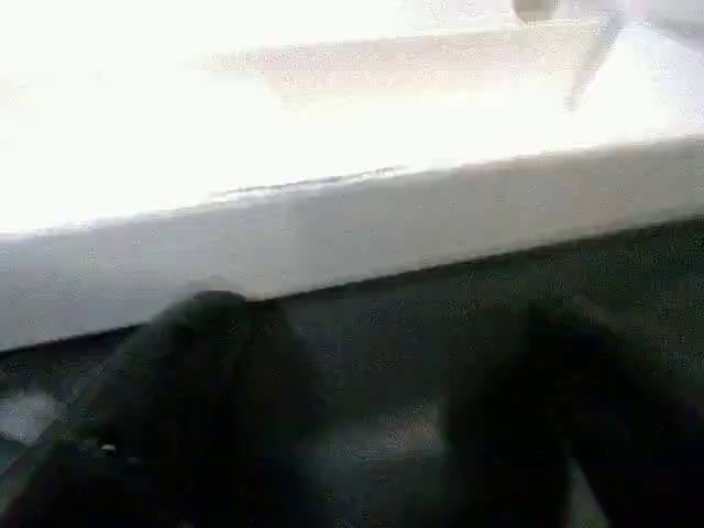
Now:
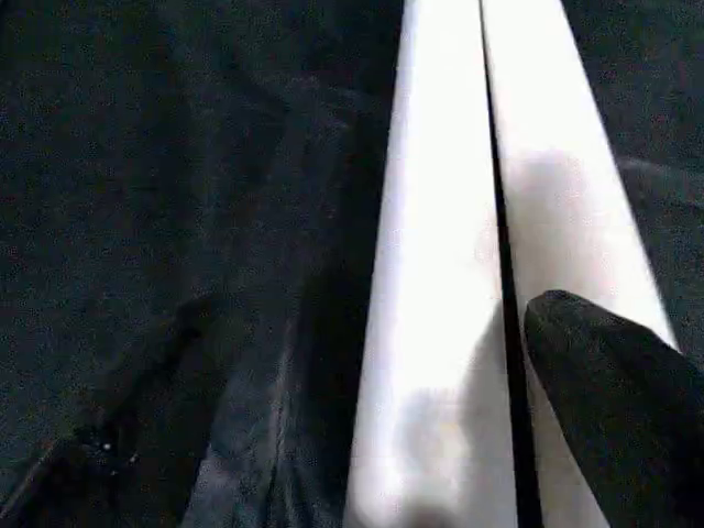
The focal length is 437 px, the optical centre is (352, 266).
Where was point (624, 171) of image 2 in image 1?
out of view
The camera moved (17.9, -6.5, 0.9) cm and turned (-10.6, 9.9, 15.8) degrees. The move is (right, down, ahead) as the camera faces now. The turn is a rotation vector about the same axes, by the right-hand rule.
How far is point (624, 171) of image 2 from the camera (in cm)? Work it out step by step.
Match in image 1: out of view, so can't triangulate
Depth ≈ 22.2 cm
